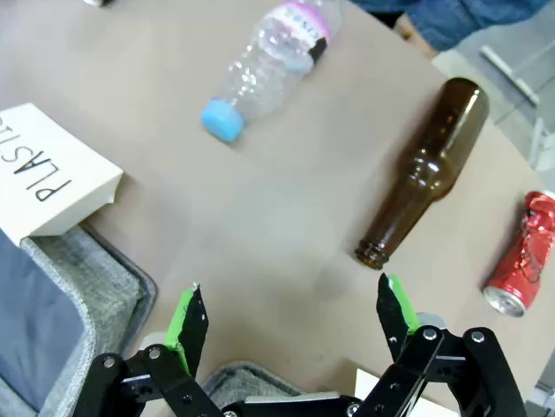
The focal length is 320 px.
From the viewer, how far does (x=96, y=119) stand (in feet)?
0.806

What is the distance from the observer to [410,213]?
22.7 centimetres

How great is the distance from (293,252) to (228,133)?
4.08 inches

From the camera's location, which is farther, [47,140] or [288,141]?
[288,141]

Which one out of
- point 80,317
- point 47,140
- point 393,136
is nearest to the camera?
point 47,140

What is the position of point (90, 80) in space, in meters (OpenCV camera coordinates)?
(-0.174, -0.120, 0.248)

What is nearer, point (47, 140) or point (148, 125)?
point (47, 140)

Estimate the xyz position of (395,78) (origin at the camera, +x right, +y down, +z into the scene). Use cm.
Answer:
(11.5, -12.8, 28.3)

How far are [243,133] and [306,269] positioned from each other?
0.121 metres

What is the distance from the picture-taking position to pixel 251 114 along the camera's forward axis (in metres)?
0.238

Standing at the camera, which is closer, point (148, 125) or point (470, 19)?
point (148, 125)

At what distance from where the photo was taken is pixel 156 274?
23.8 centimetres

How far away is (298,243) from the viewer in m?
0.254

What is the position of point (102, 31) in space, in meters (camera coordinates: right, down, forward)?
(-0.175, -0.179, 0.255)

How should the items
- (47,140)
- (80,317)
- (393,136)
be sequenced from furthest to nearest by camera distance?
(393,136) → (80,317) → (47,140)

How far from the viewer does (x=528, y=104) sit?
4.601 ft

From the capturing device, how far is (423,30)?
324 millimetres

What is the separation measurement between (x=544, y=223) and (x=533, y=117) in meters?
1.771

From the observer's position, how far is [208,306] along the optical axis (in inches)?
9.44

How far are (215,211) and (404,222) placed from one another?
0.145m

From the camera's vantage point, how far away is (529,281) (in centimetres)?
23.0

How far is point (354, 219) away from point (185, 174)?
142 mm

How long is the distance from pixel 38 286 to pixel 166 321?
12.2cm
